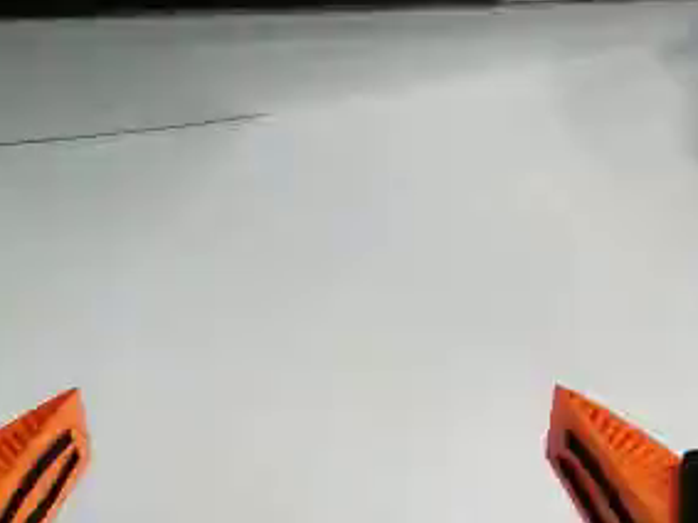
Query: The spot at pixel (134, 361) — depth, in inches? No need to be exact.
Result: around 33 inches
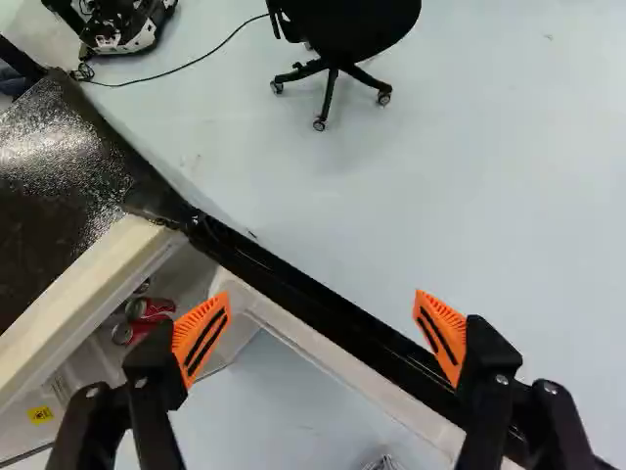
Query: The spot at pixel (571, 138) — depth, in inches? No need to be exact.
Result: around 45 inches
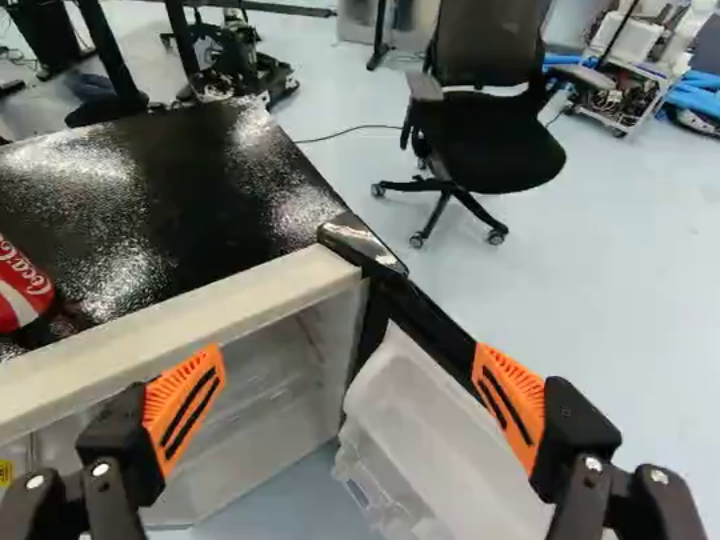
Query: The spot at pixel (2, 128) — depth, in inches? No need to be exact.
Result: around 71 inches
